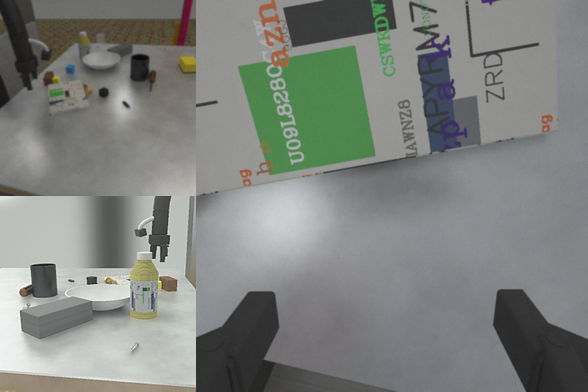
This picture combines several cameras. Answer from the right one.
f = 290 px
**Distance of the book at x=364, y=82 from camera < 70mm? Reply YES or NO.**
NO.

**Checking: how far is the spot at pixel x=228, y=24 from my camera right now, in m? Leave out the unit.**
0.124

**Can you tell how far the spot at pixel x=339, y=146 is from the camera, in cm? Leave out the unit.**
14.0

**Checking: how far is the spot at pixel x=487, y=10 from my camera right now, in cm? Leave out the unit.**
12.8

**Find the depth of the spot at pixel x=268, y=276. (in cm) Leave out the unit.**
16.7

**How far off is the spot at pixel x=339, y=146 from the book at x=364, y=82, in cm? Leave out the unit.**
3.2

